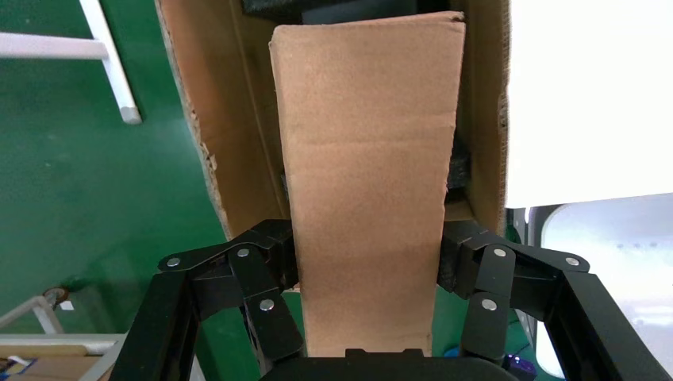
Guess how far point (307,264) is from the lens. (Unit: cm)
roughly 13.0 centimetres
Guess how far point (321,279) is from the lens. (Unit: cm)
roughly 13.3 centimetres
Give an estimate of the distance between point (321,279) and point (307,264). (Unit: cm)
roughly 0.8 centimetres
